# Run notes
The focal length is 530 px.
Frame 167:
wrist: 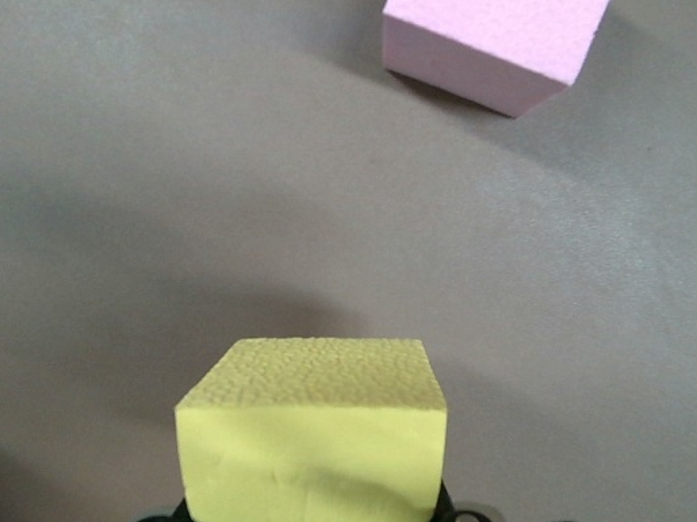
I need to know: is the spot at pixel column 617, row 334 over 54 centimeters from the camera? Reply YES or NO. NO
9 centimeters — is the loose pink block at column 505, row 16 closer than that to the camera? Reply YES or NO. NO
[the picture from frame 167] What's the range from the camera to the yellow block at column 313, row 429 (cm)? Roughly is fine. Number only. 11
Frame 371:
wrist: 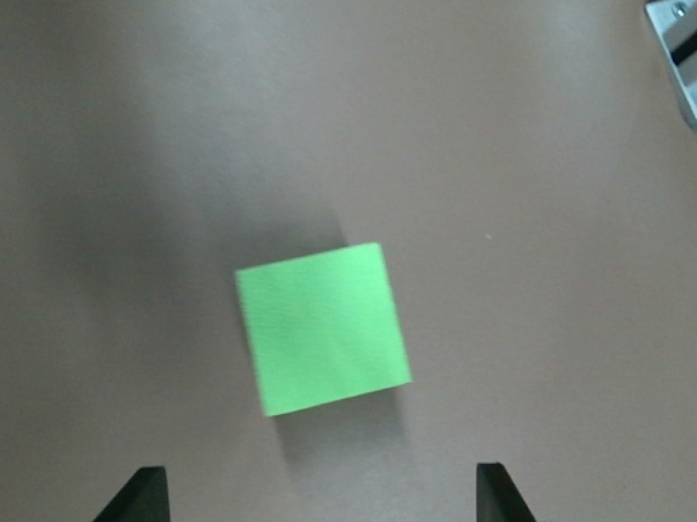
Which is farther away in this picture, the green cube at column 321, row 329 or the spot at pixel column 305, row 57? spot at pixel column 305, row 57
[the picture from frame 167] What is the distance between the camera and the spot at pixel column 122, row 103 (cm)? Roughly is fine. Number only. 22
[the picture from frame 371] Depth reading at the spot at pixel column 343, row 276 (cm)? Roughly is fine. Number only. 22
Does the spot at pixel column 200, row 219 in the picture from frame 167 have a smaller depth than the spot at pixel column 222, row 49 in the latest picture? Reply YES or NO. YES
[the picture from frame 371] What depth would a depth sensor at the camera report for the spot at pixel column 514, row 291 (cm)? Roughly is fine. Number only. 29
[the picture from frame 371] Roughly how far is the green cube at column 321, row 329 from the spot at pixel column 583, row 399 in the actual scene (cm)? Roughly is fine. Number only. 16
